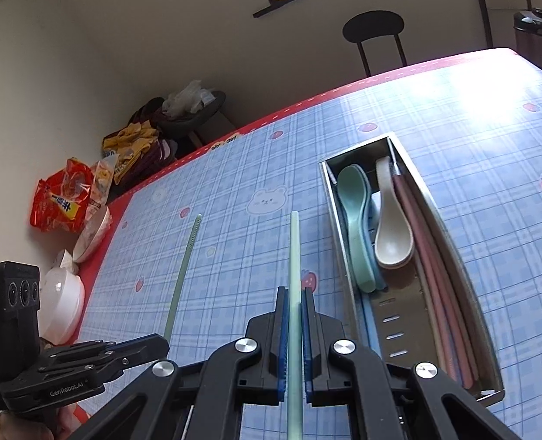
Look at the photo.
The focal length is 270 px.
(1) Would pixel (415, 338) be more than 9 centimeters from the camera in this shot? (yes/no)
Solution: Yes.
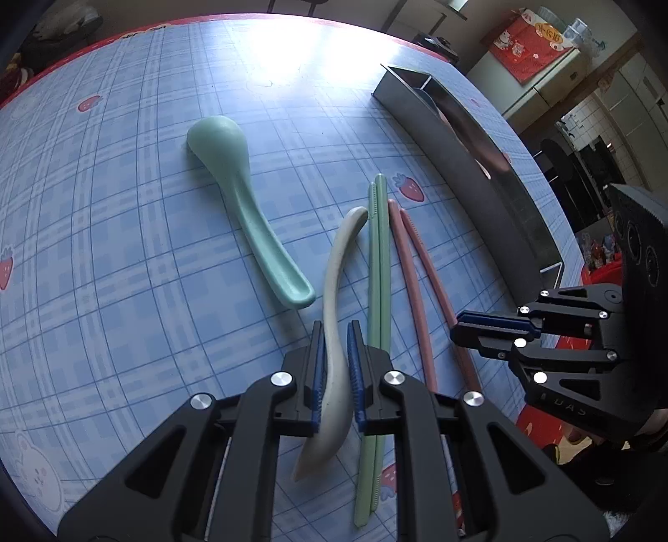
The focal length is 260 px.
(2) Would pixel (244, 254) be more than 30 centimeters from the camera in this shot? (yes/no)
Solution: No.
